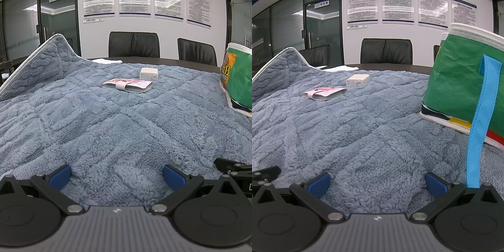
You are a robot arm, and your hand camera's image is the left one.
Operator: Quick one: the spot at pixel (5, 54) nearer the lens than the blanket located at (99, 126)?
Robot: Nope
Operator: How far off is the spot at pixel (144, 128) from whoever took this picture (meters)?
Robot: 0.178 meters
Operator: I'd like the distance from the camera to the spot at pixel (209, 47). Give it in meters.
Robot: 1.210 meters
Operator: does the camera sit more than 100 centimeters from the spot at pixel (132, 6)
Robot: Yep
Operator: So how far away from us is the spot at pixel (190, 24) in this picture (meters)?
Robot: 2.144 meters
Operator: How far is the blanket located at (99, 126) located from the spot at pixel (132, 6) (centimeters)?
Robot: 285.9 centimeters
